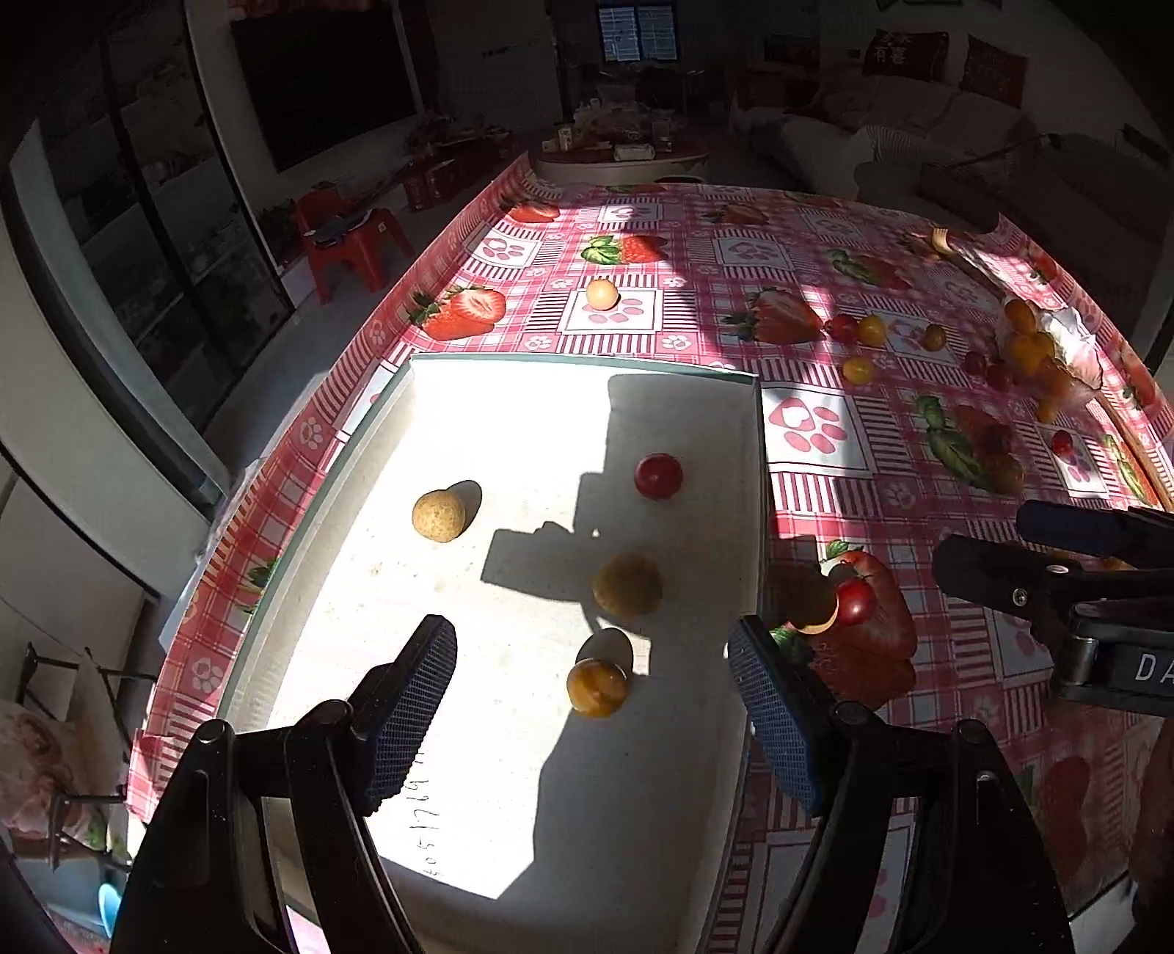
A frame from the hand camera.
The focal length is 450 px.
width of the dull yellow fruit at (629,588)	2.6 centimetres
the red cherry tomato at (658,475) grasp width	2.3 centimetres
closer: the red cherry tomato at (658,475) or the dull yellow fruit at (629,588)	The dull yellow fruit
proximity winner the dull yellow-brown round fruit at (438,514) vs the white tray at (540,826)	The white tray
